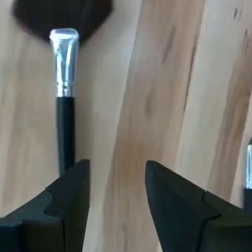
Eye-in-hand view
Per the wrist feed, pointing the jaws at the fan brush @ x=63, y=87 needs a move up.
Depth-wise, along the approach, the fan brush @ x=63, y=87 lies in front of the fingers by six centimetres.
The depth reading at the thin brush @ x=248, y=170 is sixteen centimetres.
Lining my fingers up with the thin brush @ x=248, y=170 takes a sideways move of nine centimetres right.
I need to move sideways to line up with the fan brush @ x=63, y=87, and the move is four centimetres left.
